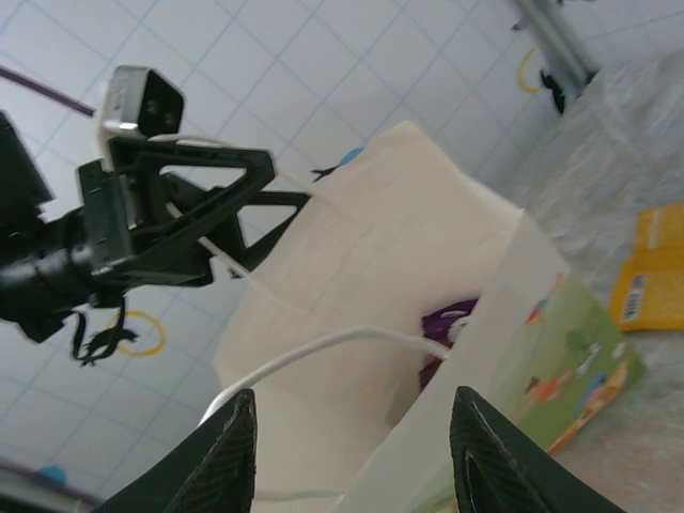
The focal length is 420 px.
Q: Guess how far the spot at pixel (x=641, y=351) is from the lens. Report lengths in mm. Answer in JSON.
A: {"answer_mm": 354}
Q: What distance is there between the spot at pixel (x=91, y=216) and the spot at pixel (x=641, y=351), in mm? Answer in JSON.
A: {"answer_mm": 421}
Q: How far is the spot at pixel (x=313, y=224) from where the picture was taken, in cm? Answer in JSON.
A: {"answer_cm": 29.1}
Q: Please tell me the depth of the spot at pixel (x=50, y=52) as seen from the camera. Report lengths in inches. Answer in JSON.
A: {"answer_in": 19.2}
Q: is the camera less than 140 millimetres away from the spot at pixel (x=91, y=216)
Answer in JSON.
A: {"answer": false}
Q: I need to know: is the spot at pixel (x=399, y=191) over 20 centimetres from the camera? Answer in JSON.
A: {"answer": true}
